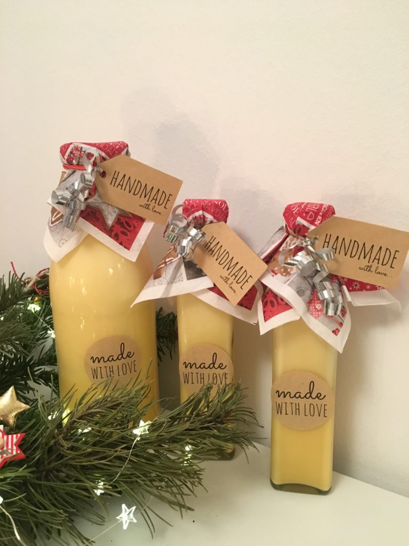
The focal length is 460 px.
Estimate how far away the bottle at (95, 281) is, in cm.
38.7
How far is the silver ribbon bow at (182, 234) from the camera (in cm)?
34.4
